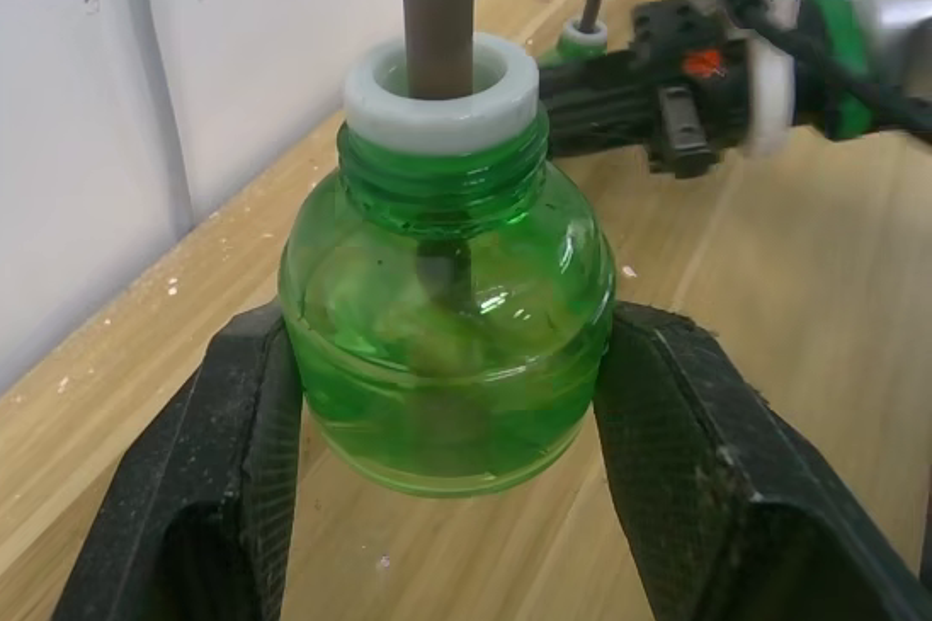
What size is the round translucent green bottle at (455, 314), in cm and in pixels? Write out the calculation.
Actual size ≈ 5.8 cm
Edges: (382, 48), (503, 486)
Apparent size = sqrt((503 - 382)^2 + (486 - 48)^2) = 454 px
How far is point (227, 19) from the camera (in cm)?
27.7
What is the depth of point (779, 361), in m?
0.26
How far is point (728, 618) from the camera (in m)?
0.06
